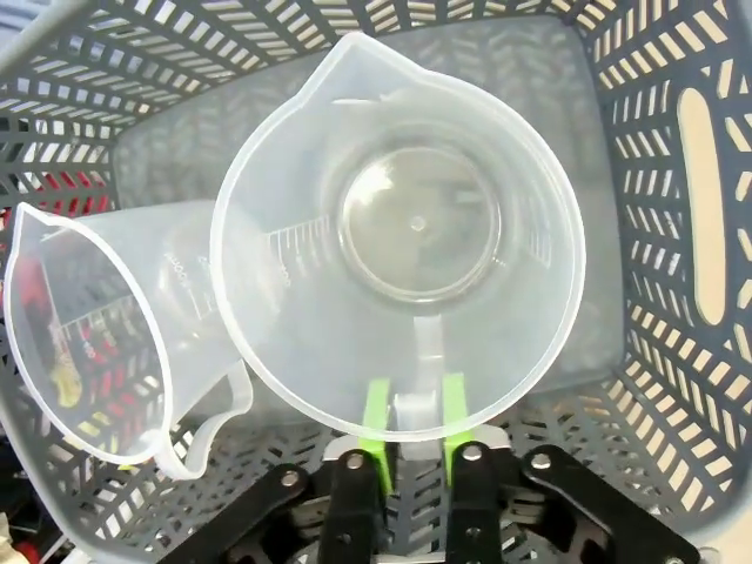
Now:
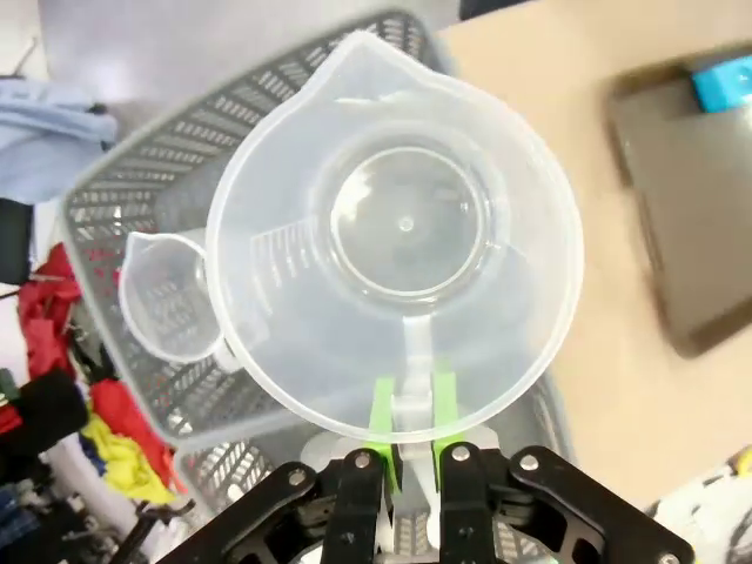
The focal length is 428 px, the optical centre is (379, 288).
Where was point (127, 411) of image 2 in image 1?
hidden
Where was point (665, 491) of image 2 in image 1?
out of view
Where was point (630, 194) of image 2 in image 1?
out of view
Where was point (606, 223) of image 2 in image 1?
out of view
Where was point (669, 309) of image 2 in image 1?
out of view
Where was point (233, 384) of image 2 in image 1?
hidden
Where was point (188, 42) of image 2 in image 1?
out of view
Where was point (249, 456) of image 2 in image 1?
hidden
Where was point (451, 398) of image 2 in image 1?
moved
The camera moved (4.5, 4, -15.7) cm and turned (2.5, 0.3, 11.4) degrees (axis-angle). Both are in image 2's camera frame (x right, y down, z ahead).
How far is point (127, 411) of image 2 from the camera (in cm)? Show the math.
In image 1: hidden, so can't triangulate
Depth ≈ 127.8 cm
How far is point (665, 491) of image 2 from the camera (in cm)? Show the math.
In image 1: out of view, so can't triangulate
Depth ≈ 42.0 cm
